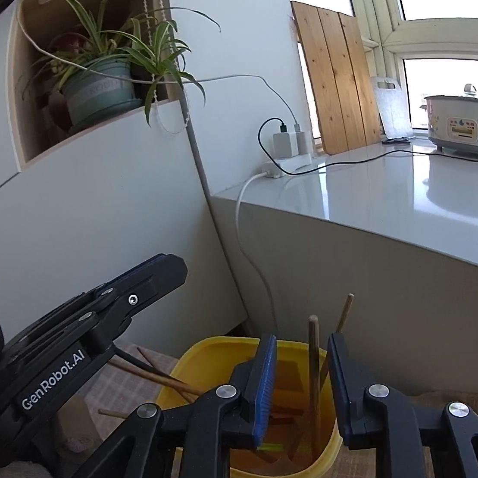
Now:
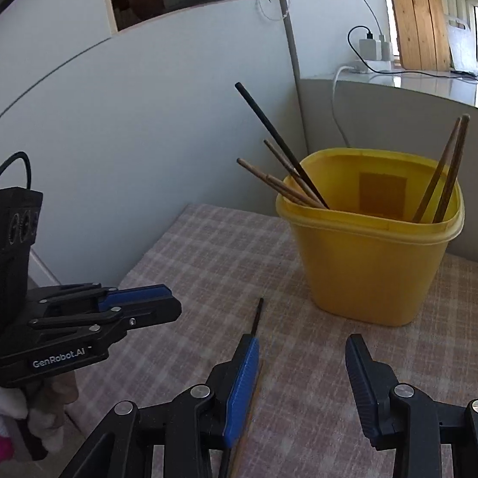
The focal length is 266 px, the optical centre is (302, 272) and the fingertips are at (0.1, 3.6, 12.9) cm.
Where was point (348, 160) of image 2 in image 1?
[230, 347]
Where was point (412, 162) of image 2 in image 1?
[296, 348]
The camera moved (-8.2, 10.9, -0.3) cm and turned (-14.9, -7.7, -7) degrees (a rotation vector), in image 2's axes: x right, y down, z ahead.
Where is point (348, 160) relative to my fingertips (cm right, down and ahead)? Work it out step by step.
Match in image 1: (230, 347)
Lens distortion: too large to triangulate
Depth ~ 24.2 cm
Right of the camera ~ 4.6 cm
Down from the camera ~ -11.0 cm
From the fingertips = (right, down, depth) - fingertips = (4.6, -11.0, 24.2) - (0.1, 3.6, 12.9) = (4.5, -14.6, 11.3) cm
Between the fingers? no
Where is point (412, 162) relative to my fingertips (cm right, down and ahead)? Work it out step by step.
Match in image 1: (296, 348)
Lens distortion: too large to triangulate
Depth ~ 21.8 cm
Right of the camera ~ 10.3 cm
Down from the camera ~ -10.3 cm
From the fingertips = (right, down, depth) - fingertips = (10.3, -10.3, 21.8) - (0.1, 3.6, 12.9) = (10.2, -13.9, 8.9) cm
Between the fingers? no
